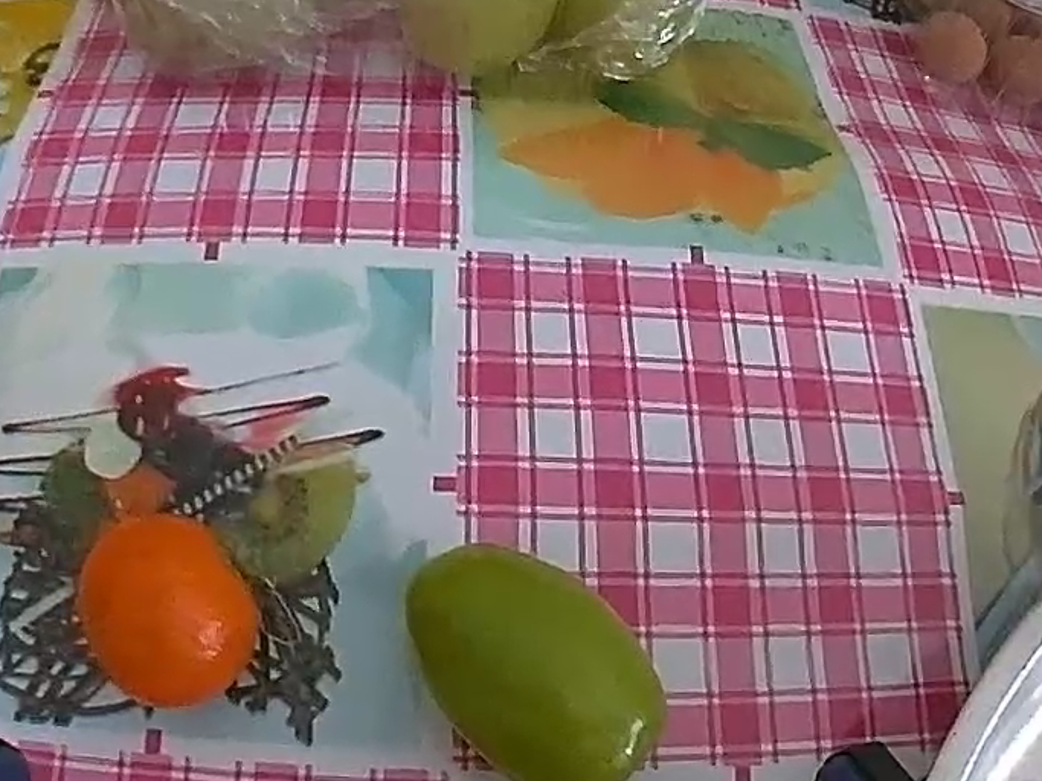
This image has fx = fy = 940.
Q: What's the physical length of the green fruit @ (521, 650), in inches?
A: About 2.2 in, I think.
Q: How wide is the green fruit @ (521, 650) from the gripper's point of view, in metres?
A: 0.035 m wide.
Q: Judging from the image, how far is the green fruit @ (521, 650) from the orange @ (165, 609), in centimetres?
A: 6.5 cm or so.
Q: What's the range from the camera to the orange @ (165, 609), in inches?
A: About 6.5 in.
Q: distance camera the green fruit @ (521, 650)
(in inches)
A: Approximately 6.5 in.
